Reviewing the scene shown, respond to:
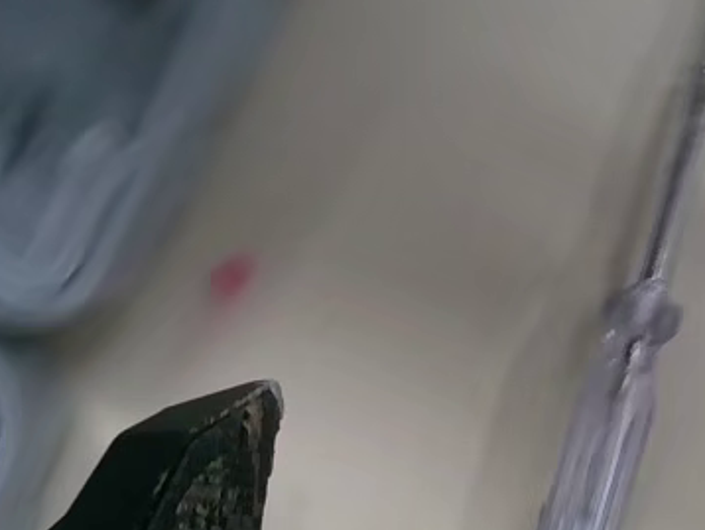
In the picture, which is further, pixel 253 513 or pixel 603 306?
pixel 603 306

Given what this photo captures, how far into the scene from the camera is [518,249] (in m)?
0.134

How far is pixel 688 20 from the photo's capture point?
0.423 ft

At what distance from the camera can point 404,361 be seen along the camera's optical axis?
0.450ft

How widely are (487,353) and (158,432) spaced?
2.76 inches

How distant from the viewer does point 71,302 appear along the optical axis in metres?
0.140

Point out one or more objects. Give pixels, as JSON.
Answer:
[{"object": "clear-handled screwdriver", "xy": [619, 428]}]

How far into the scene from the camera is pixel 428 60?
136 millimetres

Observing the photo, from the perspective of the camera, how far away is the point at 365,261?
0.138 meters

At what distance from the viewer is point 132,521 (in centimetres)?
6.5

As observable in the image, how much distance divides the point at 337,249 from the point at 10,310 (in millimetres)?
57

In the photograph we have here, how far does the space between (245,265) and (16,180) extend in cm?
3.9

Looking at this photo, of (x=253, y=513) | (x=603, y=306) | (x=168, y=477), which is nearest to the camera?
(x=168, y=477)

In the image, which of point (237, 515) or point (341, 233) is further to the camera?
point (341, 233)

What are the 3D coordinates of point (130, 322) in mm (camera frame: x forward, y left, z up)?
(144, 39, -10)

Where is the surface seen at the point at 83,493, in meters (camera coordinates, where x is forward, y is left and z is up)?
(0.070, 0.023, -0.020)

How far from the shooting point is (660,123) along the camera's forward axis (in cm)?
12.9

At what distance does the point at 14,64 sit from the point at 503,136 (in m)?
0.085
